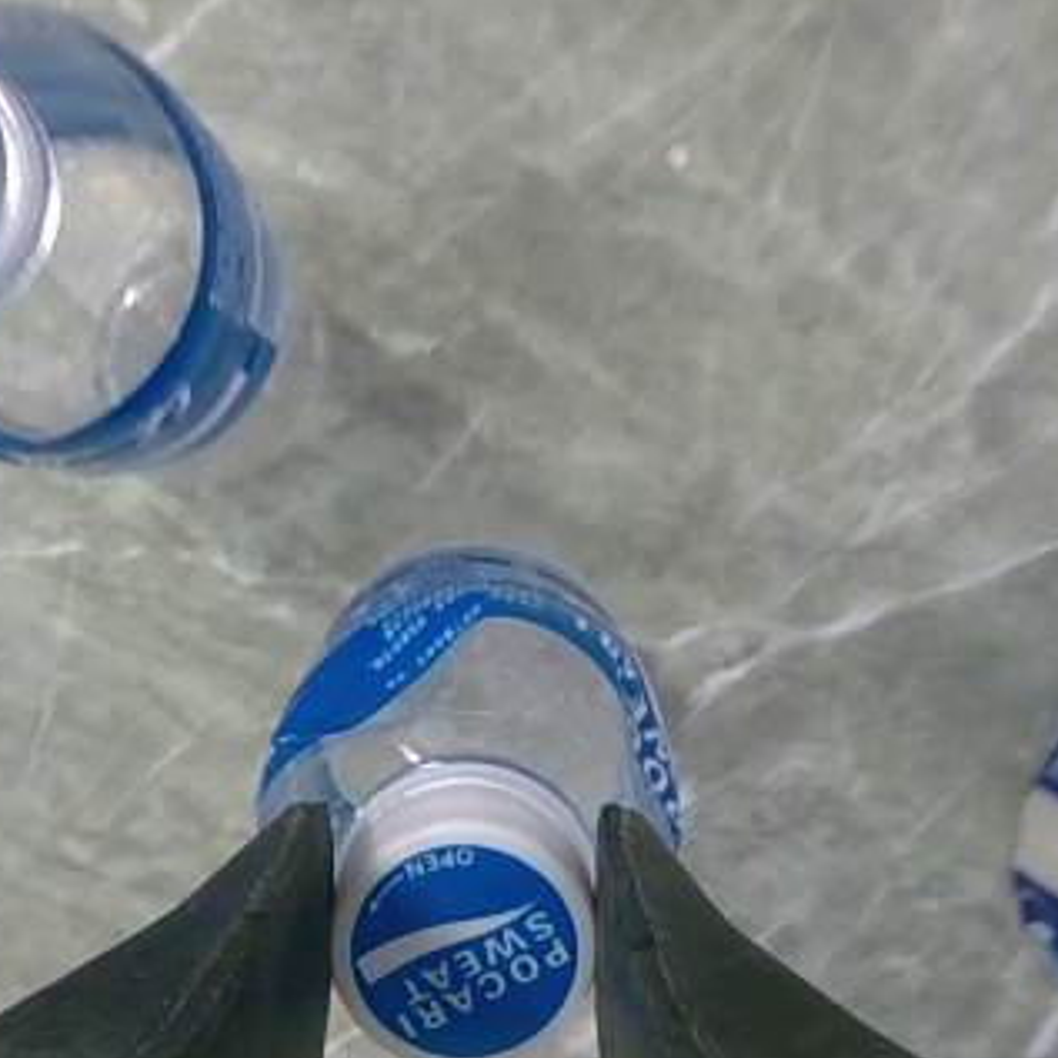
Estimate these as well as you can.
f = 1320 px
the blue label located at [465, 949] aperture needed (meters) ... 0.025
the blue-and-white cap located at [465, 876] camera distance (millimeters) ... 140
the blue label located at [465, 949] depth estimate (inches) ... 5.6
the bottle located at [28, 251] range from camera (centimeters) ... 15.1
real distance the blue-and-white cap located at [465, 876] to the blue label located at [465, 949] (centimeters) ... 0.9
